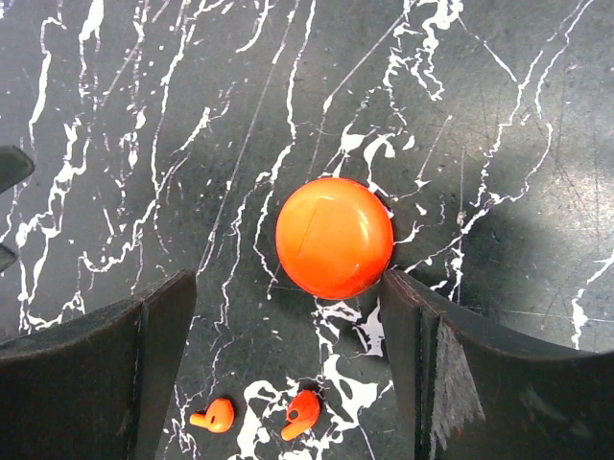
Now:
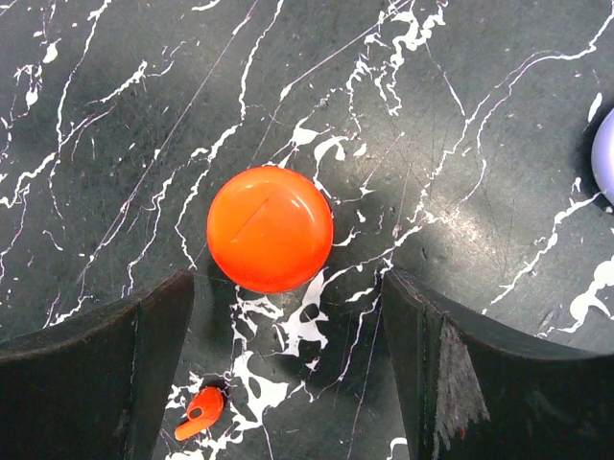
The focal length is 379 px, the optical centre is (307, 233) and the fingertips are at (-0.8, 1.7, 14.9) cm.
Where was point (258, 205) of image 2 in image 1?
[312, 217]
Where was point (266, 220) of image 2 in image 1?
[320, 231]
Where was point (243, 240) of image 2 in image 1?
[304, 251]
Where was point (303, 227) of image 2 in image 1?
[355, 232]
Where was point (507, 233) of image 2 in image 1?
[594, 200]
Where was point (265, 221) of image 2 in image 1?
[320, 232]
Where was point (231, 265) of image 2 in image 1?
[300, 276]
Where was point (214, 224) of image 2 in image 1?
[280, 240]
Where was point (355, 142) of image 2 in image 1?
[402, 136]
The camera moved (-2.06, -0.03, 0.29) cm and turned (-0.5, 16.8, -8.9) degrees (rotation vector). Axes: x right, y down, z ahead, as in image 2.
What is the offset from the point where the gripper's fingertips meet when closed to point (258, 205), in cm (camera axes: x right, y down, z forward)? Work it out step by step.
Same point in image 1: (312, 217)
Lens distortion: small
Corrected for the turn = (312, 217) rotated by (0.5, -16.8, 8.9) degrees = (201, 205)
Parallax in x = 201 - 258 = -57 px
Pixels from centre = 201 - 307 = -106 px
Depth = (focal length × move right - pixels from centre × move ahead) / parallax = (379 × (-2.06) - (-106) × 0.29) / (-57) = (-780.74 - (-30.74)) / (-57) = -750 / (-57) = 13.2 cm
Right of the camera = (x - centre x) × depth / focal length = (258 - 307) × 13.2 / 379 = -1.7 cm
Down from the camera = (y - centre y) × depth / focal length = (205 - 233) × 13.2 / 379 = -1.0 cm
Offset = (right, down, depth) - fingertips = (-1.7, -1.0, 13.2) - (-0.8, 1.7, 14.9) = (-0.9, -2.7, -1.7) cm
Would closing now pinch that exact spot? no
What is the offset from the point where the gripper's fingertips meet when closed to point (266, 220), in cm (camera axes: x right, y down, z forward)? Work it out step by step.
Same point in image 1: (320, 231)
Lens distortion: small
Corrected for the turn = (320, 231) rotated by (0.5, -16.8, 8.9) degrees = (208, 221)
Parallax in x = 208 - 266 = -58 px
Pixels from centre = 208 - 307 = -99 px
Depth = (focal length × move right - pixels from centre × move ahead) / parallax = (379 × (-2.06) - (-99) × 0.29) / (-58) = (-780.74 - (-28.71)) / (-58) = -752.03 / (-58) = 13.0 cm
Right of the camera = (x - centre x) × depth / focal length = (266 - 307) × 13.0 / 379 = -1.4 cm
Down from the camera = (y - centre y) × depth / focal length = (220 - 233) × 13.0 / 379 = -0.4 cm
Offset = (right, down, depth) - fingertips = (-1.4, -0.4, 13.0) - (-0.8, 1.7, 14.9) = (-0.6, -2.1, -1.9) cm
Would closing now pinch that exact spot? no
